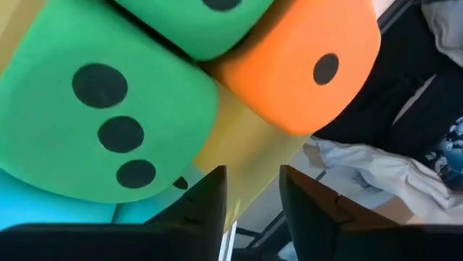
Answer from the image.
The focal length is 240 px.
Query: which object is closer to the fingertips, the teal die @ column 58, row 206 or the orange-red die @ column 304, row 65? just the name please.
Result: the orange-red die
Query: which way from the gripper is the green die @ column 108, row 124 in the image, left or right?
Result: left
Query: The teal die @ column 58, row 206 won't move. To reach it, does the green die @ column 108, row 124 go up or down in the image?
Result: down
